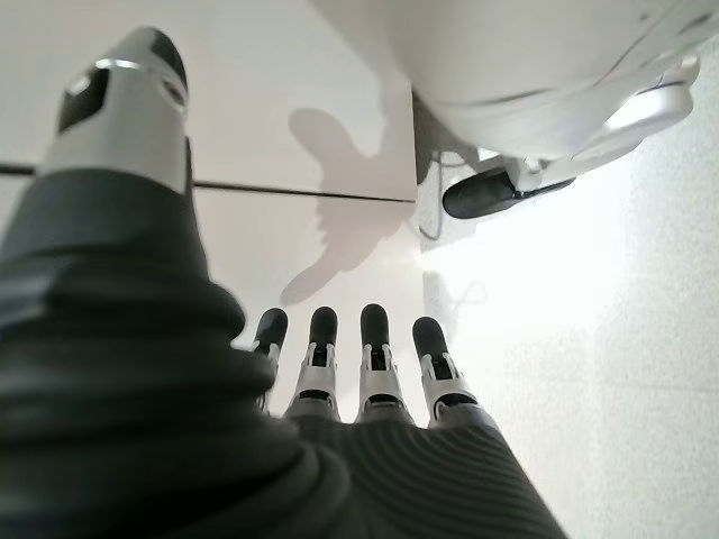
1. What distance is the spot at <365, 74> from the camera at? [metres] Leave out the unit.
0.310
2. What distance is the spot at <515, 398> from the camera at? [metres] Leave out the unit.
0.601
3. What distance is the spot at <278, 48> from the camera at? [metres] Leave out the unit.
0.185
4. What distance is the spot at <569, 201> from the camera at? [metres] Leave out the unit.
0.527
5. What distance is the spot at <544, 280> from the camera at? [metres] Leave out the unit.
0.556
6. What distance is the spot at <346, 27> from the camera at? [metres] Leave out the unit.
0.271
